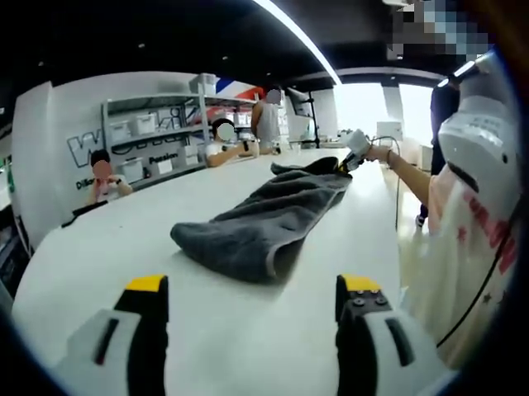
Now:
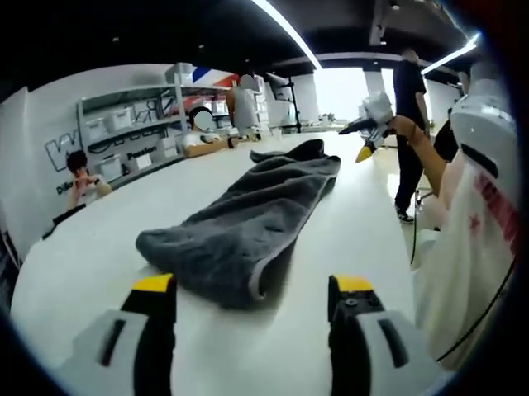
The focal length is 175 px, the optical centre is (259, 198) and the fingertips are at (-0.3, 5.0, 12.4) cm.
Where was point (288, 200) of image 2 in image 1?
[300, 207]
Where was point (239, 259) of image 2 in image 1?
[259, 243]
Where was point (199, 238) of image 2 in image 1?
[227, 229]
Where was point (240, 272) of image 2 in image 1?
[259, 252]
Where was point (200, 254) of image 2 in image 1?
[228, 241]
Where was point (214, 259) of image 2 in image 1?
[240, 243]
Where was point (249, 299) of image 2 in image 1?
[264, 274]
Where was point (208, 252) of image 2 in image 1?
[235, 239]
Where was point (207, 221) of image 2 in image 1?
[232, 220]
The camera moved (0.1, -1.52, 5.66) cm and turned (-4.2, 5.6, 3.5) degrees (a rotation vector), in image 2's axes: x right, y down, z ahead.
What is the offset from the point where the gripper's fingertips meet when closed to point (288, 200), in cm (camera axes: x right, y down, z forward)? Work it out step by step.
Same point in image 1: (300, 207)
Lens distortion: small
With the camera's turn undone = (300, 207) rotated by (4.2, -5.6, -3.5) degrees = (282, 192)
Parallax in y = 192 - 200 = -8 px, too small to triangulate
Depth by eye ≈ 29.4 cm
Right of the camera = (x - centre x) × depth / focal length = (288 - 259) × 29.4 / 175 = 4.9 cm
Down from the camera = (y - centre y) × depth / focal length = (200 - 198) × 29.4 / 175 = 0.3 cm
From the fingertips = (right, down, depth) - fingertips = (4.9, 0.3, 29.4) - (-0.3, 5.0, 12.4) = (5.2, -4.7, 17.0) cm
Between the fingers? no
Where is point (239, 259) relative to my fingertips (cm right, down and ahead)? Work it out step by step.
Same point in image 1: (259, 243)
Lens distortion: small
With the camera's turn undone = (259, 243) rotated by (4.2, -5.6, -3.5) degrees = (244, 230)
Parallax in y = 230 - 259 = -29 px
Pixels from centre = 230 - 198 = 32 px
Depth = (focal length × move down - pixels from centre × move ahead) / parallax = (175 × (-1.52) - 32 × 5.66) / (-29) = (-266 - 181.12) / (-29) = -447.12 / (-29) = 15.4 cm
Right of the camera ≈ -1.9 cm
Down from the camera ≈ 5.7 cm
From the fingertips = (right, down, depth) - fingertips = (-1.9, 5.7, 15.4) - (-0.3, 5.0, 12.4) = (-1.6, 0.7, 3.0) cm
Between the fingers? no
